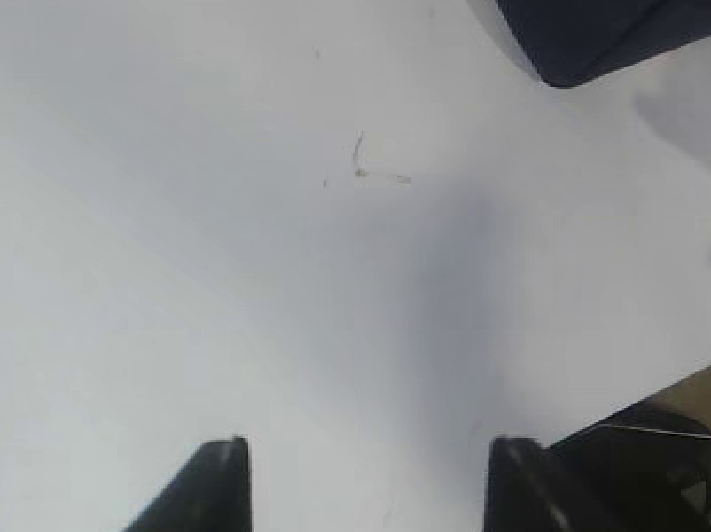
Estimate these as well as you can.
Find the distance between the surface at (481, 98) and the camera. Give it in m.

Approximately 0.395 m.

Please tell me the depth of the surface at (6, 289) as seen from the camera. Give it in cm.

Approximately 37.3 cm.

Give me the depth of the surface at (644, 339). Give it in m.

Approximately 0.400 m.

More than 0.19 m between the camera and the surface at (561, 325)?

Yes.

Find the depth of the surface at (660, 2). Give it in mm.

Approximately 300 mm.

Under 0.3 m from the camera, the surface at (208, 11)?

No.

